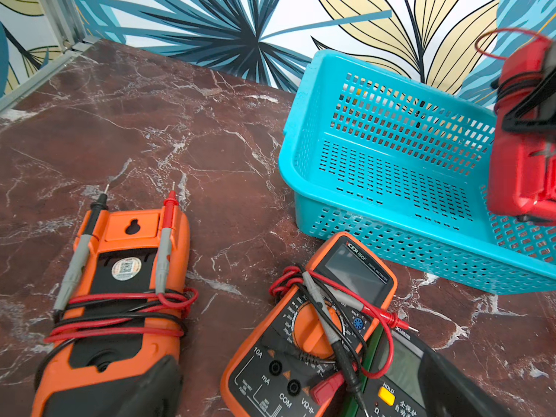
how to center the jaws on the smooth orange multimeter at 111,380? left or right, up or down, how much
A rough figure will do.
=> Left: 12cm, down: 6cm
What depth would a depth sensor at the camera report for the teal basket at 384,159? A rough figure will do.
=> 42cm
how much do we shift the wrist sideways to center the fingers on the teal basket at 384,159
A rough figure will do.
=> Right: 14cm
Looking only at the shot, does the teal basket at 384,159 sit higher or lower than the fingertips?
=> Higher
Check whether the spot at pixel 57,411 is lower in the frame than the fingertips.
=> Yes
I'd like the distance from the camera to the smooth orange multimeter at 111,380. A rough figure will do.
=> 16cm
